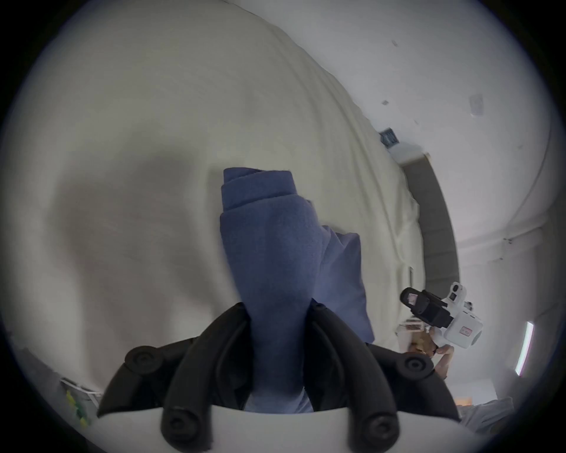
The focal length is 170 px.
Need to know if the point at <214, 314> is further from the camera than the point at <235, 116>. No.
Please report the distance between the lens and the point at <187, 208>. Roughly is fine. 0.11m.
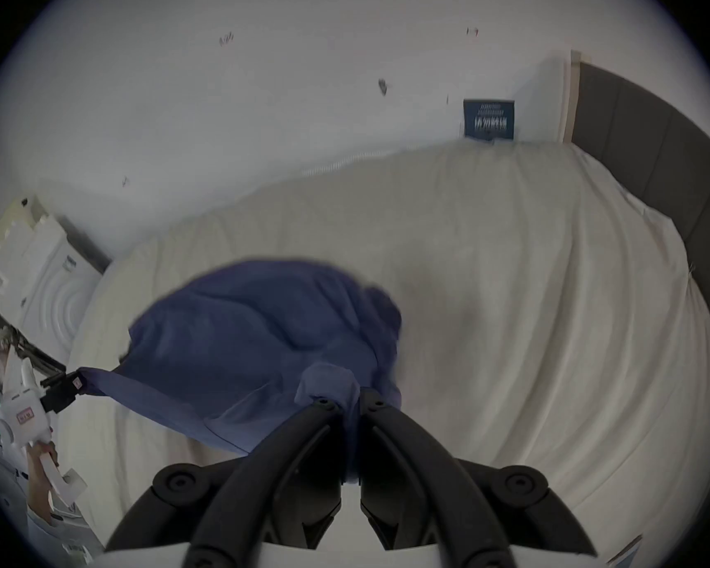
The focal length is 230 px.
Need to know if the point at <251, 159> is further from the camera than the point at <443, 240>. Yes.
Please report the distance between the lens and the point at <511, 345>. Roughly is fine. 0.20m.
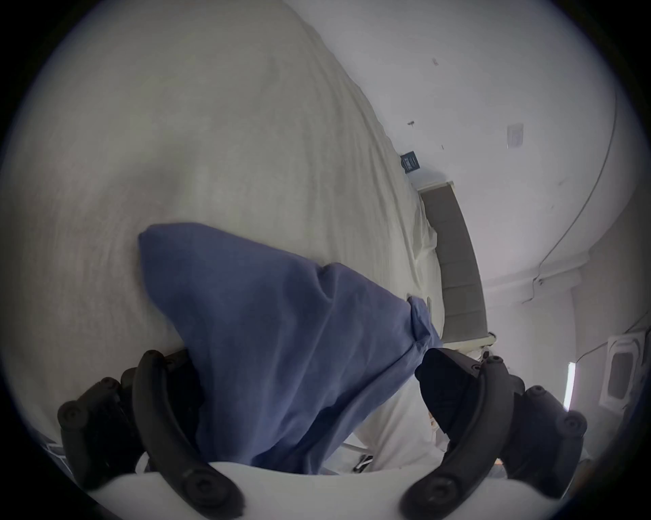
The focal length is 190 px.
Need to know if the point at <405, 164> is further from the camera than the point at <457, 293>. Yes.
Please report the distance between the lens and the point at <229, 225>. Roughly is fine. 0.10m.
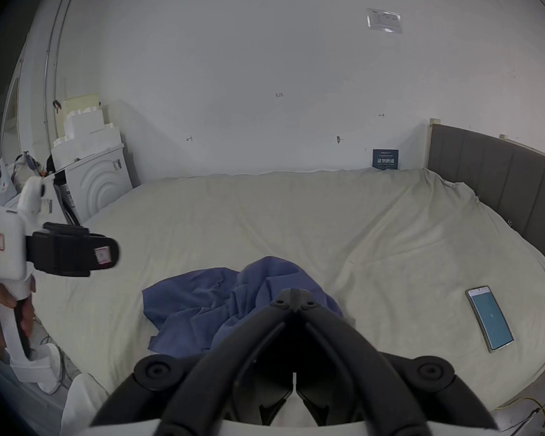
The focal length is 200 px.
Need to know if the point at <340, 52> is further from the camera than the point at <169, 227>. Yes.
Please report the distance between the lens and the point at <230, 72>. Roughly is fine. 0.98m.
